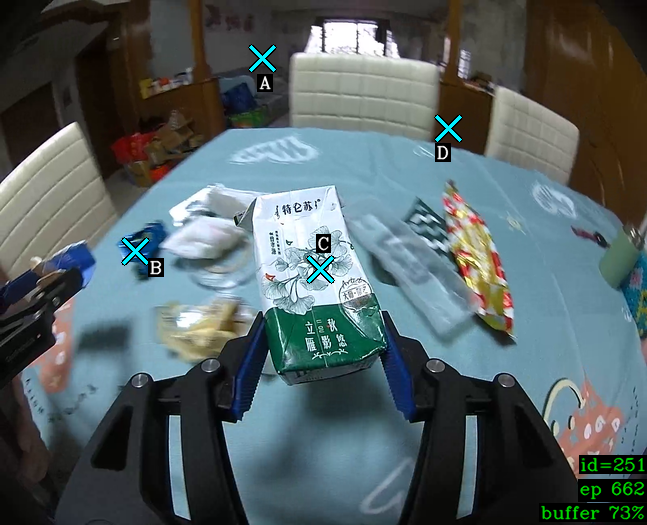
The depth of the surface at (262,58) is 367 centimetres.
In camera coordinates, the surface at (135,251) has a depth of 21 centimetres.
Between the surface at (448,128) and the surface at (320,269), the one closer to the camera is the surface at (320,269).
